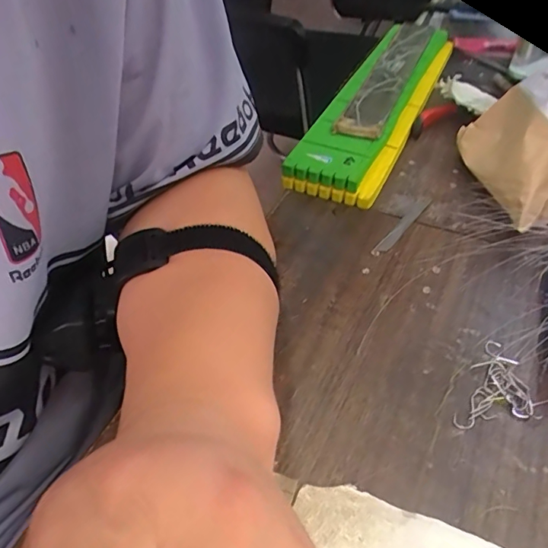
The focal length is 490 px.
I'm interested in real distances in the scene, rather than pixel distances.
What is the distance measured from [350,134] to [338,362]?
0.220 meters

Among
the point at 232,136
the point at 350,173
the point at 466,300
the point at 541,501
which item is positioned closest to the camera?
the point at 541,501

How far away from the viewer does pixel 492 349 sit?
29.9cm

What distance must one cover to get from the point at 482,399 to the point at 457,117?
11.82 inches

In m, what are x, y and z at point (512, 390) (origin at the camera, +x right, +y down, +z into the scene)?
(0.136, 0.066, 0.276)

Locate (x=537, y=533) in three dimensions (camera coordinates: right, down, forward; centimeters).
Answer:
(12.2, 12.0, 22.5)

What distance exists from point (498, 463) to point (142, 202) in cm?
24.9

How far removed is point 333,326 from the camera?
0.315 metres

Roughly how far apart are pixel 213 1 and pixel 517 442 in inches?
11.99

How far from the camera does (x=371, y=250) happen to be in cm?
36.7

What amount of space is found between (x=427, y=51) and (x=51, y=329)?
505 millimetres

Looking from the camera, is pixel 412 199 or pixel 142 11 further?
pixel 412 199

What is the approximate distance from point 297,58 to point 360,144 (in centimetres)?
49.9

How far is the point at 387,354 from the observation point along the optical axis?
30.1 centimetres

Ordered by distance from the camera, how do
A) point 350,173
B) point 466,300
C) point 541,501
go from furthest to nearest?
point 350,173, point 466,300, point 541,501

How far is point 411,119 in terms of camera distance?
1.558 ft

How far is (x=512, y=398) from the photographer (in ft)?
0.897

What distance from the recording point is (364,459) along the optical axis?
0.830ft

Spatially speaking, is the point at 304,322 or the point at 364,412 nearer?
the point at 364,412

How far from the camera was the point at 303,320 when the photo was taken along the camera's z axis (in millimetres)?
320

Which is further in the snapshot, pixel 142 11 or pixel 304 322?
pixel 304 322

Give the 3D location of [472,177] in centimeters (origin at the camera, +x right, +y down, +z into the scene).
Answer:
(16.5, -8.0, 40.5)

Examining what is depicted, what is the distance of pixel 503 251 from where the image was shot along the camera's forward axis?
307 mm
